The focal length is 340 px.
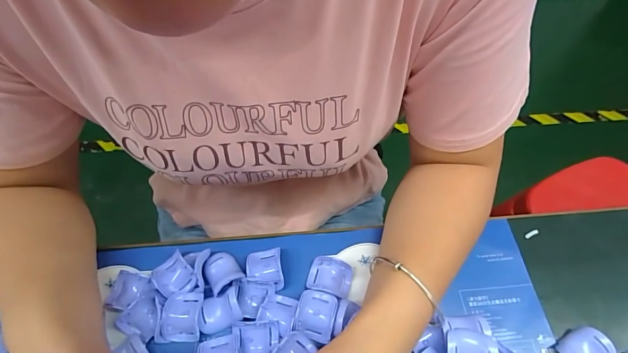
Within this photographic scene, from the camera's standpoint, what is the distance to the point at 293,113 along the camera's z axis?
0.247 meters

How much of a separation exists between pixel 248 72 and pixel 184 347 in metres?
0.225

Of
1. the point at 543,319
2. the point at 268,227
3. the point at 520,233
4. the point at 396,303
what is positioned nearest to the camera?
the point at 396,303

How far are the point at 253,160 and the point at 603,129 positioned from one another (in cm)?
173.9

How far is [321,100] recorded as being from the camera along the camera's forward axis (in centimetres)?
23.8

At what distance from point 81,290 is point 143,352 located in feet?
0.219

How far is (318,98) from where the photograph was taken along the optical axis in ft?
0.778

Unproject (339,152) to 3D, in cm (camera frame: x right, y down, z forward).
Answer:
(2.0, -1.9, 27.0)

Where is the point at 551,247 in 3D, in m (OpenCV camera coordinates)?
(0.227, 0.068, 0.329)

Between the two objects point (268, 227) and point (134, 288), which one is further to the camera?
point (268, 227)

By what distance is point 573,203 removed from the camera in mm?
676

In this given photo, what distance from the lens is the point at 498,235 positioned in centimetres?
33.3

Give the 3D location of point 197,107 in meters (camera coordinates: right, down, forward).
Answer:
(-0.083, -0.049, 0.244)

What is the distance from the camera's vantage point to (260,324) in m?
0.273

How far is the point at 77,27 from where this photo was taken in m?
0.203

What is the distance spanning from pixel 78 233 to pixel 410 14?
0.314 meters

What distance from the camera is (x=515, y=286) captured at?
0.310 metres

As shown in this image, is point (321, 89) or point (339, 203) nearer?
point (321, 89)

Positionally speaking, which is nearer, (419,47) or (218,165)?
(419,47)

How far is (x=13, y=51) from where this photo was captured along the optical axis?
0.213 metres

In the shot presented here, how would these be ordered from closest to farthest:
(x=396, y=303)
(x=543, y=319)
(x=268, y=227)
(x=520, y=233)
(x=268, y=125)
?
(x=396, y=303) → (x=268, y=125) → (x=543, y=319) → (x=520, y=233) → (x=268, y=227)

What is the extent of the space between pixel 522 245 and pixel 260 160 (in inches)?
10.36

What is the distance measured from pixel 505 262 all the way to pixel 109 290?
0.360 metres
